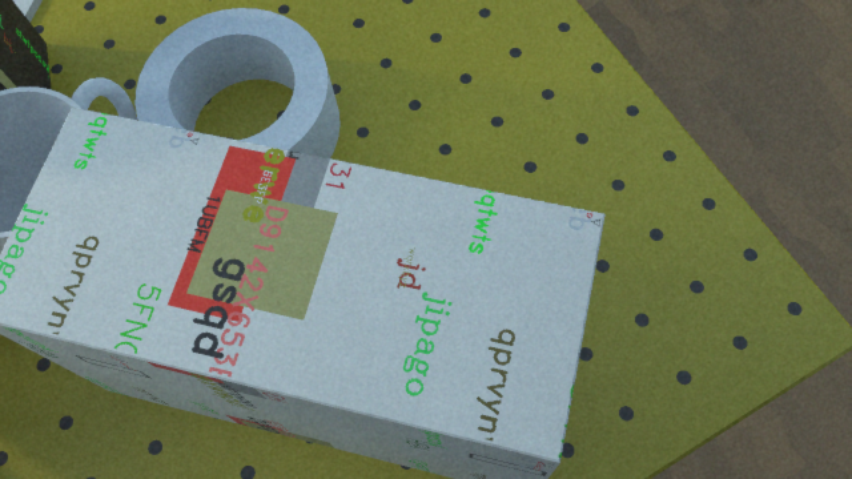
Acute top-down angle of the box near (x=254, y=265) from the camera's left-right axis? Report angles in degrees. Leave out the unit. 14
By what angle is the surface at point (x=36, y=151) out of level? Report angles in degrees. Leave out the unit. 86
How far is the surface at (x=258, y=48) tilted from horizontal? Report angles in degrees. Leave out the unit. 90
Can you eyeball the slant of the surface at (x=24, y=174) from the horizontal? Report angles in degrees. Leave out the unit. 84
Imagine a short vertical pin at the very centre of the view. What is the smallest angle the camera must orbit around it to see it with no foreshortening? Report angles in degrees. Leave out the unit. 67
